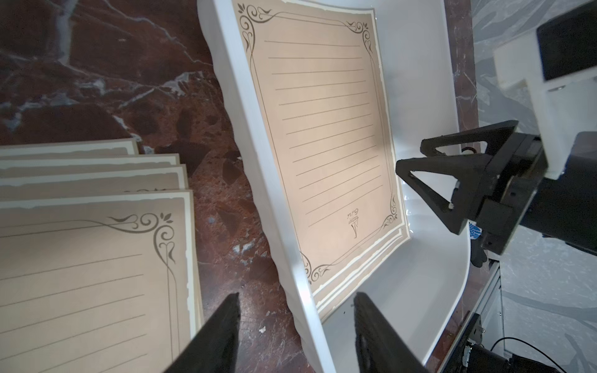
For alignment with the tan stationery paper at (312, 51), is a rightward move of the end effector required? Write 1 for yes and 0 for no.
1
